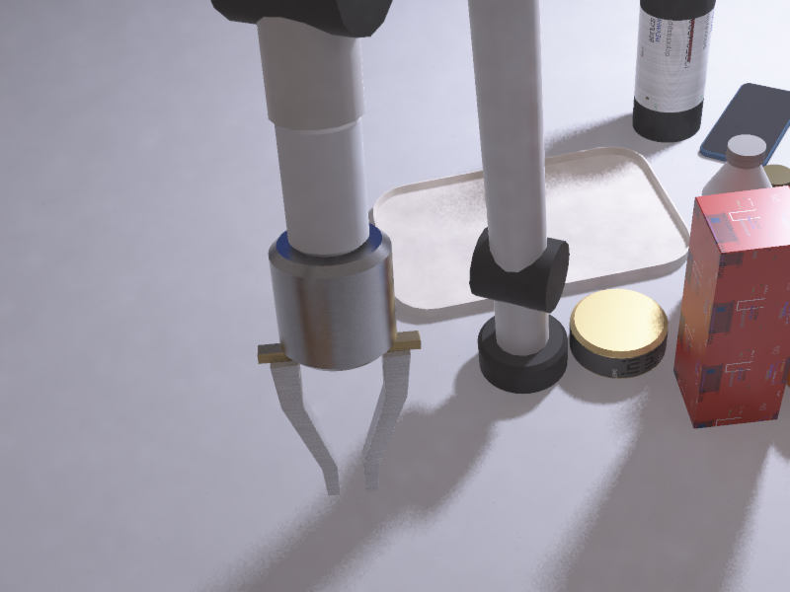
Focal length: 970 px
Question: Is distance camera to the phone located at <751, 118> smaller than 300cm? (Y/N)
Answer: Y

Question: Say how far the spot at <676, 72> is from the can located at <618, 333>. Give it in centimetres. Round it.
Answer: Estimated: 34cm.

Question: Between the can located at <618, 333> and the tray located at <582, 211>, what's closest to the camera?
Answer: The can is closest.

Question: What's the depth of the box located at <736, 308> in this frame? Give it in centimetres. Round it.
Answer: Approximately 71cm.

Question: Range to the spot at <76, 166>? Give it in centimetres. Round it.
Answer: It's roughly 119cm from the lens.

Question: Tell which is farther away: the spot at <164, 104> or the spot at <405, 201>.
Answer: It's the spot at <164, 104>.

